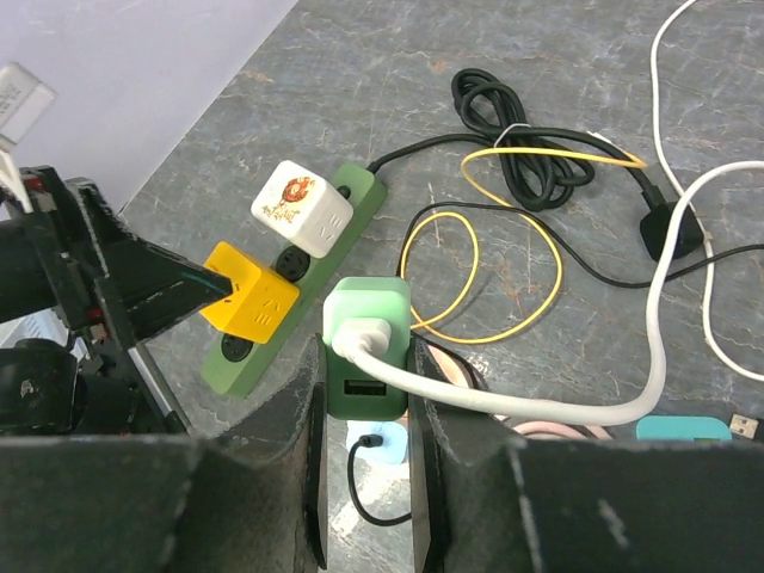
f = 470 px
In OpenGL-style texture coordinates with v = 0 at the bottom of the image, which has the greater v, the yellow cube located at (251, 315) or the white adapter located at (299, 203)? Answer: the white adapter
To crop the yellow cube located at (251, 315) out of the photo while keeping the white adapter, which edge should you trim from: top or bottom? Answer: bottom
